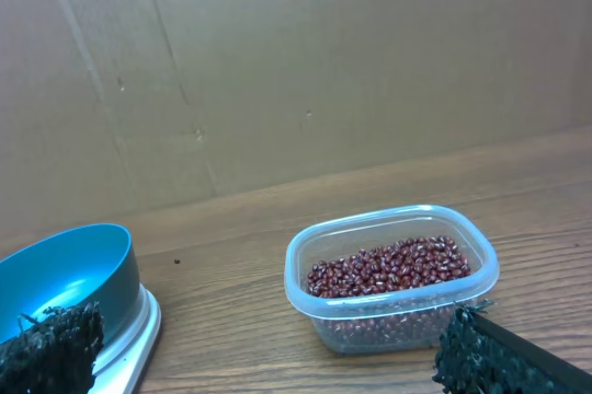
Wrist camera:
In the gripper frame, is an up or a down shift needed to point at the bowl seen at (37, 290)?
The gripper should go down.
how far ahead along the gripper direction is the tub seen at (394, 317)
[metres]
The tub seen at (394, 317) is 0.121 metres ahead.
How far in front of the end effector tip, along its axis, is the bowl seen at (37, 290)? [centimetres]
22.5 centimetres in the pointing direction.
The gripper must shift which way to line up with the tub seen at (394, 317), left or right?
For the tub seen at (394, 317), it's right.
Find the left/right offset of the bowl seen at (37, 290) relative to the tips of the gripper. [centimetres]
Probably 25.3 centimetres to the left.
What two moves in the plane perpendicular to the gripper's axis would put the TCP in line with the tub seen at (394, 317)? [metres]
The gripper should go 0.083 metres to the right and 0.112 metres down.
